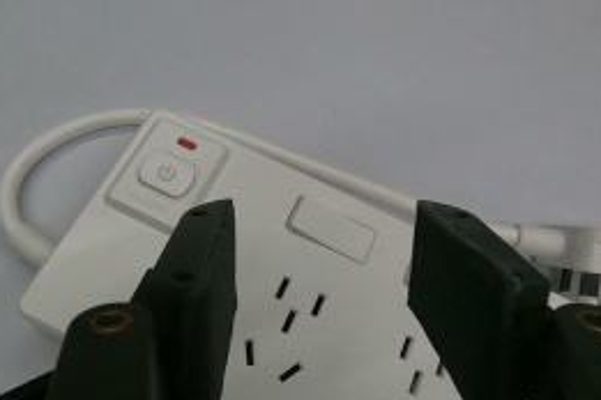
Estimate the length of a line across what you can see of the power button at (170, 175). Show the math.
Physical span ≈ 1.7 cm
Edges: (145, 163), (191, 186)
Span in pixels = √((191 - 145)² + (186 - 163)²) = 51 px
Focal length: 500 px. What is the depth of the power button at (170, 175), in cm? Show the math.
Distance from the camera = focal length × physical span / span in pixels = 500 × 1.7 / 51 = 16.7 cm
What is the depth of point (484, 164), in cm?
22.3
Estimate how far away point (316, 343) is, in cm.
15.8
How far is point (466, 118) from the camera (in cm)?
23.1
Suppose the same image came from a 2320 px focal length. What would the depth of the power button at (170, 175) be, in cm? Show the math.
Distance from the camera = focal length × physical span / span in pixels = 2320 × 1.7 / 51 = 77.3 cm
